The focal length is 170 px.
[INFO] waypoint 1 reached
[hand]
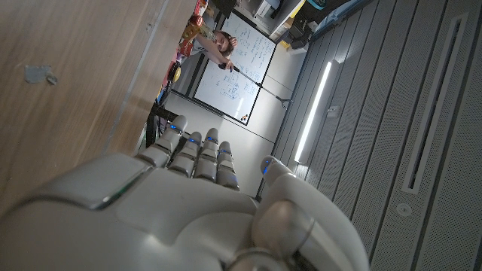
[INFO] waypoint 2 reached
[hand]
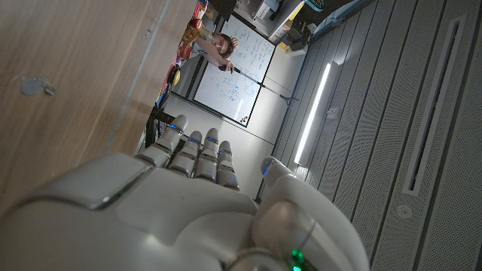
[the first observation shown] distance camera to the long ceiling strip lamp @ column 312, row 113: 204 centimetres
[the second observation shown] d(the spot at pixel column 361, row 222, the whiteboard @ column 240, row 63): 204 centimetres
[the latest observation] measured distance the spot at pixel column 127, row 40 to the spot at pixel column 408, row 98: 182 centimetres
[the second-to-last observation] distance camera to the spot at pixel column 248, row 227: 6 centimetres
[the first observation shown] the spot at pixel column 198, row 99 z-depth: 210 centimetres
